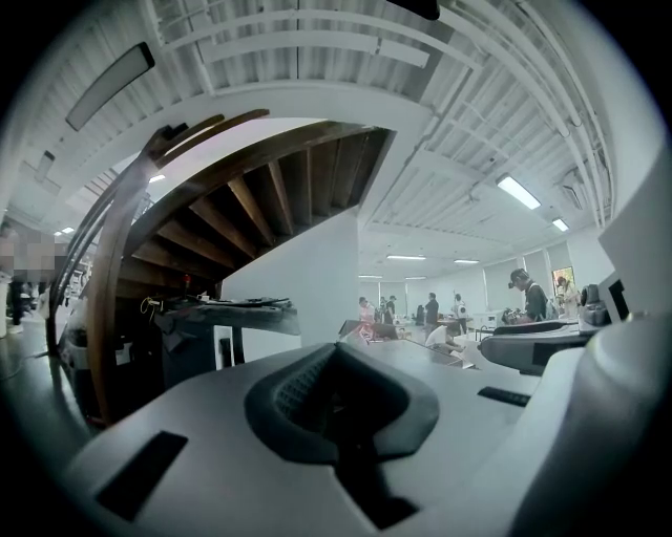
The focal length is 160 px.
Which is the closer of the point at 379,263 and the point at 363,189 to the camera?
the point at 363,189

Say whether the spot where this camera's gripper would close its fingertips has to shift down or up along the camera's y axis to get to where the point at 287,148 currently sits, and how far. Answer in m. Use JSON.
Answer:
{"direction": "up", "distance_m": 0.830}

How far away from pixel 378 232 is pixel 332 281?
5.687ft

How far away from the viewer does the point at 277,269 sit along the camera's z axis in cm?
206.5

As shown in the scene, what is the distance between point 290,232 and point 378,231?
1977mm

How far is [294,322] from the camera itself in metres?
0.79

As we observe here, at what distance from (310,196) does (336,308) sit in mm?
1464

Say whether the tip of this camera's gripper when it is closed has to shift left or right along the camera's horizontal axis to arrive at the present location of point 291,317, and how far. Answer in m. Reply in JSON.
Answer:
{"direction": "left", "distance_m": 0.230}

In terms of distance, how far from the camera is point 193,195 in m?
0.74

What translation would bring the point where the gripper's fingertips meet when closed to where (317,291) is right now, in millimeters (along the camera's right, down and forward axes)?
(-231, 283, 2016)

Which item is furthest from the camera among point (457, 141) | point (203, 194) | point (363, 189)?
point (363, 189)

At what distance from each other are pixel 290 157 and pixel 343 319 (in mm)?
1969

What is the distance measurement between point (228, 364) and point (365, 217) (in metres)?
2.57

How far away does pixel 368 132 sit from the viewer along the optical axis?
3.703 ft

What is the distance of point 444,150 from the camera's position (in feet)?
4.46

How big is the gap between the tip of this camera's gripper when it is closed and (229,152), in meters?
1.31

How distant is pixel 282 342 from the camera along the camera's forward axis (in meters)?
0.68

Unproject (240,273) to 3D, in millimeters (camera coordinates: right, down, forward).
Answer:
(-1269, 94, 1988)

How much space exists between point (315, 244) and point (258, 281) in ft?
3.04

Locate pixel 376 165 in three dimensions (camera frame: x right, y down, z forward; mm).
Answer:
(479, -1149, 1592)

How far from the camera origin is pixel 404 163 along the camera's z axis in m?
1.41

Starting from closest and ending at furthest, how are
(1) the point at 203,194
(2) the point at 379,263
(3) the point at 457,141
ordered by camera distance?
(1) the point at 203,194
(3) the point at 457,141
(2) the point at 379,263

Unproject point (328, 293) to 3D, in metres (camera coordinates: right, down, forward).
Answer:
(-0.082, 0.369, 2.152)

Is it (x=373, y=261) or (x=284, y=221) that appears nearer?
(x=284, y=221)

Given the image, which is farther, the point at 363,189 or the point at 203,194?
the point at 363,189

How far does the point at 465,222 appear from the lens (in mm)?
2935

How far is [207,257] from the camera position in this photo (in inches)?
51.51
